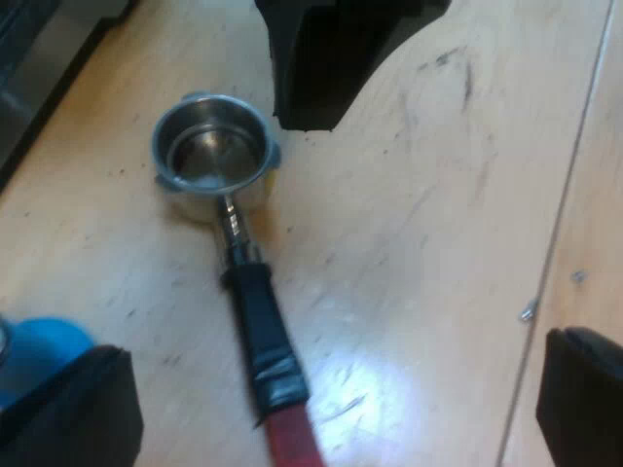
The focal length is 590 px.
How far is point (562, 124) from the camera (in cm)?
35.4
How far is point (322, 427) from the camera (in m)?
0.28
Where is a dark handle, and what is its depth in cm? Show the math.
Pixel: (277, 379)
Edge pixels: (242, 266), (285, 405)
Size in pixels = √((285 - 242)² + (405 - 266)²) = 145 px
Real size ≈ 6.8 cm
Distance = focal length × real size / size in pixels = 590 × 6.8 / 145 = 27.7 cm
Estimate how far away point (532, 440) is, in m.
0.28
